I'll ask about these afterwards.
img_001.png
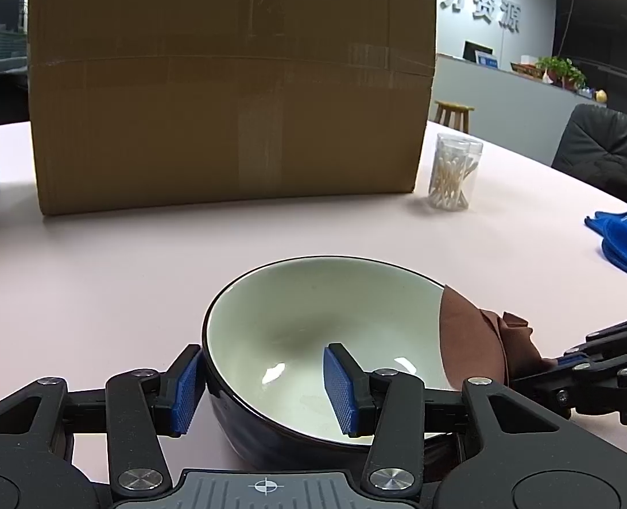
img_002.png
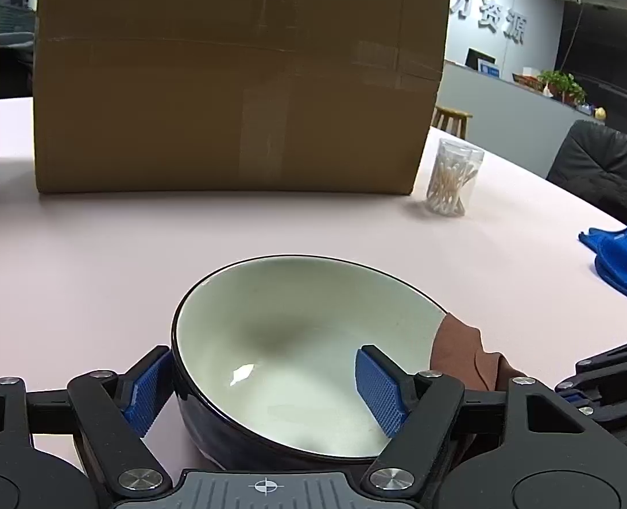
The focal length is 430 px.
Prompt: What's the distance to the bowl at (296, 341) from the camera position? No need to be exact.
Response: 181 mm

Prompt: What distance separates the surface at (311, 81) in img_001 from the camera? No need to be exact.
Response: 387 mm

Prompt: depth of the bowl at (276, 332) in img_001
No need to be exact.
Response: 177 mm

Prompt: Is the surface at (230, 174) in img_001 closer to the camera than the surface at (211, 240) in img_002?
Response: No

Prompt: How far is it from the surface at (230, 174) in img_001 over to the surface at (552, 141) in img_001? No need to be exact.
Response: 3610 mm

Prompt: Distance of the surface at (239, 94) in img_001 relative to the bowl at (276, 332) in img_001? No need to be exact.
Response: 264 mm

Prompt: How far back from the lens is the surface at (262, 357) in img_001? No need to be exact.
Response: 171 mm

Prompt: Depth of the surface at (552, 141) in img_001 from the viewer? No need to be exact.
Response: 3168 mm

